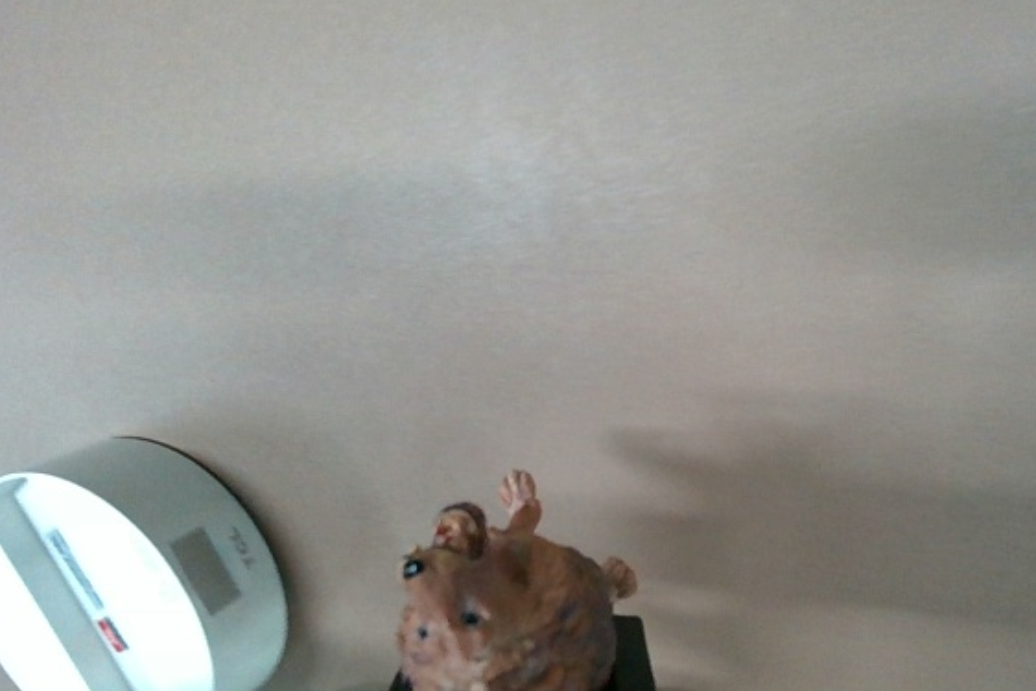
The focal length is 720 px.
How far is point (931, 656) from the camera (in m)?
0.194
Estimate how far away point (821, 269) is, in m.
0.175
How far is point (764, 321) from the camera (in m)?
0.182
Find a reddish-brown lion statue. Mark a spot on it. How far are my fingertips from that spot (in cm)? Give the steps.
Where the fingertips would meet: at (532, 685), depth ≈ 16.4 cm
Reddish-brown lion statue: at (507, 638), depth ≈ 10.6 cm
Forward = object depth - fingertip depth = 10.6 - 16.4 = -5.8 cm
Right of the fingertips ≈ 0.0 cm
Down from the fingertips ≈ -2.9 cm
Straight-line distance = √(forward² + right² + down²) = √((-5.8)² + 0.0² + (-2.9)²) = 6.5 cm
